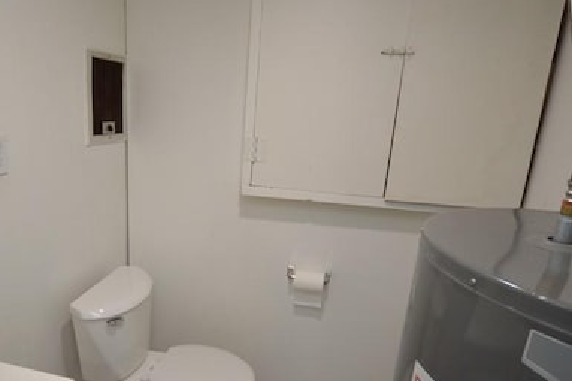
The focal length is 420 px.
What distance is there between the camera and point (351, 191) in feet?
5.61

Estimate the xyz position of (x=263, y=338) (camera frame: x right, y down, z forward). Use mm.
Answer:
(-115, 706, 1945)

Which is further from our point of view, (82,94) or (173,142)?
(173,142)

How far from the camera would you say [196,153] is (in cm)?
185

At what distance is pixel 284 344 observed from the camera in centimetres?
194

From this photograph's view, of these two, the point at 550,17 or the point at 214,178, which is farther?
the point at 214,178

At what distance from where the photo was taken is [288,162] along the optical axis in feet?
5.64

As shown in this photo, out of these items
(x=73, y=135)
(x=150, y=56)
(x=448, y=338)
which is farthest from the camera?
(x=150, y=56)

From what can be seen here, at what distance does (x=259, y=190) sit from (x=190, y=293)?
2.14 feet

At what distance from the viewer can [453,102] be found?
1605mm

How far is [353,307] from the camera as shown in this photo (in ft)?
6.10

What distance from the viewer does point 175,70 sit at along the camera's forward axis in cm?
179

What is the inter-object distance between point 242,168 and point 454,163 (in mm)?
787

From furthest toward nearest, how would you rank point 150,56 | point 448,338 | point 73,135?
point 150,56 > point 73,135 > point 448,338

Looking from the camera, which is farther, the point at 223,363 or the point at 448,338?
the point at 223,363

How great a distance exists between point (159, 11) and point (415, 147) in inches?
46.4

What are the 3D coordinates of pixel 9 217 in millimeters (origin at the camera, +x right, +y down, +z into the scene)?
(-865, 82, 1171)

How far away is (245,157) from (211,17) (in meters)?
0.60

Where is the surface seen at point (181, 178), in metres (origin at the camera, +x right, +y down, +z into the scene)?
(-0.49, -0.05, 1.87)

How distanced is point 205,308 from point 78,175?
88cm

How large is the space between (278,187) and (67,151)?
836 mm

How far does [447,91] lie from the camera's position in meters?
1.60

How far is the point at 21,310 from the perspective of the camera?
124 centimetres
